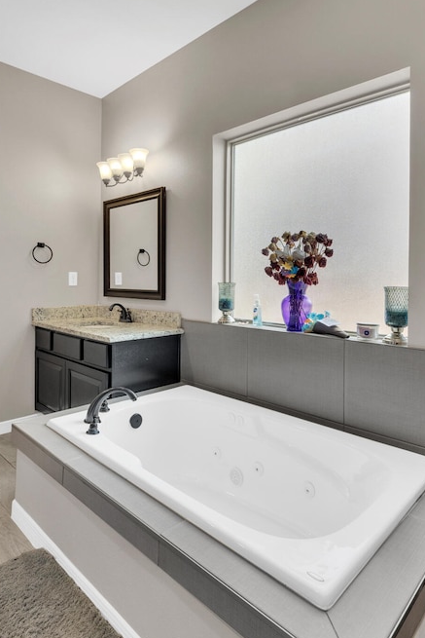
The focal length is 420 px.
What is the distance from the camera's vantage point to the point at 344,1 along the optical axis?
6.17 feet

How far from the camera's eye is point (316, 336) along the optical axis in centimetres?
211

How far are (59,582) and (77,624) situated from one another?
23 cm

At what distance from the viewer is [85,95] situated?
3.50 meters

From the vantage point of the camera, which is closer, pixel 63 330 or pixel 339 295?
pixel 339 295

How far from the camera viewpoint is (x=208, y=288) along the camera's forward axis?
2723 mm

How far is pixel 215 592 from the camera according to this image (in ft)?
3.67

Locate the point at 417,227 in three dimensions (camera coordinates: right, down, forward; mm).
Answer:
(874, -393, 1758)

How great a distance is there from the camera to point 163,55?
287 centimetres

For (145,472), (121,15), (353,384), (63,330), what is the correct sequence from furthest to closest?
(63,330) > (121,15) > (353,384) > (145,472)

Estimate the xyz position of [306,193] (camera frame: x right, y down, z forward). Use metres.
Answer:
(0.54, -0.72, 2.35)

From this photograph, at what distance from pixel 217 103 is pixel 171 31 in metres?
0.58

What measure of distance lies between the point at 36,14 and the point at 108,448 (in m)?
2.52

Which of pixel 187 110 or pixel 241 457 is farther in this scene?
pixel 187 110

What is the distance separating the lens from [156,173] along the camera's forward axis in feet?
10.1

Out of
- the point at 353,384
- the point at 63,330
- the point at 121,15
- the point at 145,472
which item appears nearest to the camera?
the point at 145,472

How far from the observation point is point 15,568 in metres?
1.84

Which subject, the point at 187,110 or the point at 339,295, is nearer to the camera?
the point at 339,295

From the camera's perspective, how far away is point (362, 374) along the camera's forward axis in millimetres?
1946

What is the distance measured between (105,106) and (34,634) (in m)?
3.56

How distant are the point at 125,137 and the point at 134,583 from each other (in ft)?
9.98

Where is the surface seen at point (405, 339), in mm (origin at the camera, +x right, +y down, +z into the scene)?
(860, 84, 1894)

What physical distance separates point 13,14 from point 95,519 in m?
2.78
